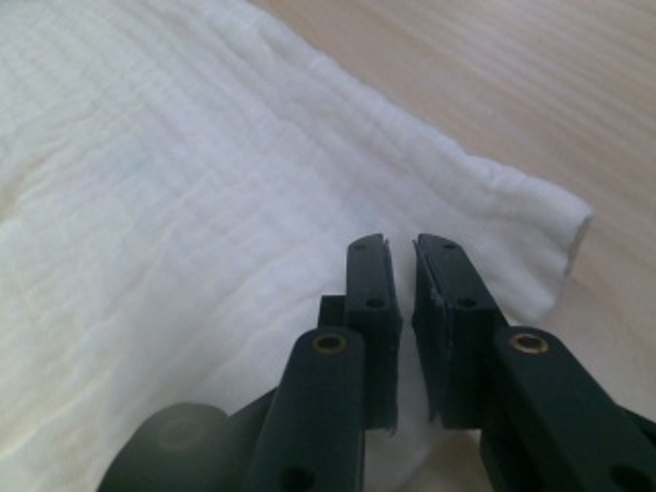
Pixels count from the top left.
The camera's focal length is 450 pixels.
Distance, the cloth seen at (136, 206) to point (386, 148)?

74 mm

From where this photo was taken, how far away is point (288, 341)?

97 mm

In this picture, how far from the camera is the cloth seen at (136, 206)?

133 mm

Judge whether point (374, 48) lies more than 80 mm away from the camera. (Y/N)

Y

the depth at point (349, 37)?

167 mm

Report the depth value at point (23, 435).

100 mm

